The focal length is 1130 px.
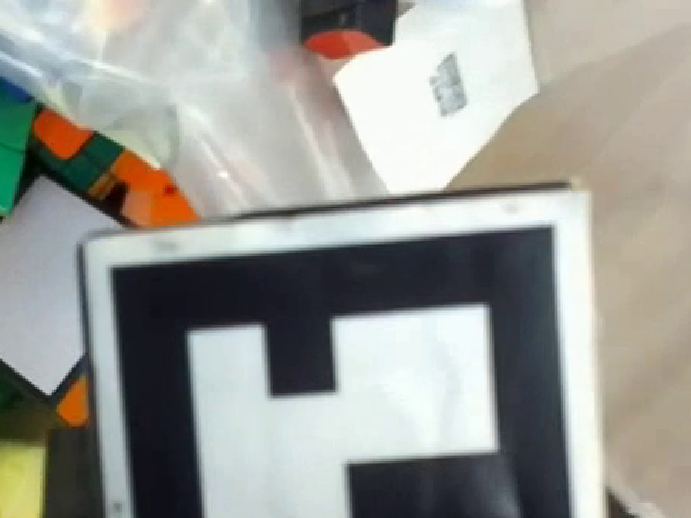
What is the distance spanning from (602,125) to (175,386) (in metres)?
0.237

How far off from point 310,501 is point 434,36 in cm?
21.1

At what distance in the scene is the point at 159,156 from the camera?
10.57 inches

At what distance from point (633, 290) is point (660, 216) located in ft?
0.068

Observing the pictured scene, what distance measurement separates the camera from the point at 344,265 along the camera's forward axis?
0.123m

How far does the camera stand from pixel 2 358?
295 millimetres

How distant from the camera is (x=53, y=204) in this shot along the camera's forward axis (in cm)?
31.2

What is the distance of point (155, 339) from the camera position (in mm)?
120

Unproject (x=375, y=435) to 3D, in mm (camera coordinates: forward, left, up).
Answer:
(124, -3, -19)

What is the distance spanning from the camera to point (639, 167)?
0.325 m

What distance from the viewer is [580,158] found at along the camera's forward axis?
13.55 inches

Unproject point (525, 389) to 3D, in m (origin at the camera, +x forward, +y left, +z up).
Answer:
(0.127, -0.019, -0.014)

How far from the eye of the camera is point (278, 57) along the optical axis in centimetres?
28.4

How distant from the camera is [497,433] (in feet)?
0.416

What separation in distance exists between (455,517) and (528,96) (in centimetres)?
24.3

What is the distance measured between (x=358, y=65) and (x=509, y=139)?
7.3cm

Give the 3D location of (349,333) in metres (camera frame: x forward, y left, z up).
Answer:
(0.123, 0.000, -0.008)
